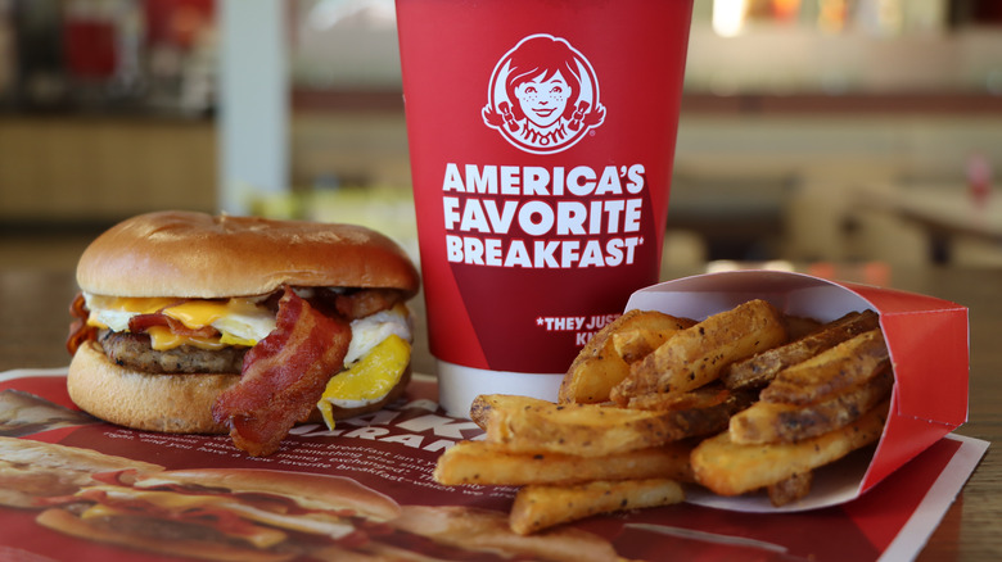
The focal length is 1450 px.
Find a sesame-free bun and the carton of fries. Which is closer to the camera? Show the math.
Sesame-free bun: at (167, 395), depth ≈ 47.3 cm
Carton of fries: at (730, 402), depth ≈ 40.3 cm
Comparison: 40.3 < 47.3
Answer: carton of fries
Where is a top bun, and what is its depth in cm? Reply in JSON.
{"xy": [237, 258], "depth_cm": 47.3}
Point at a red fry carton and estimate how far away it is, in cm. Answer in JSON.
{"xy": [905, 338], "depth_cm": 40.4}
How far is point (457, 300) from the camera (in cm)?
48.4
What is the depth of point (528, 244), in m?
0.464
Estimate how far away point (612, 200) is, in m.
0.462
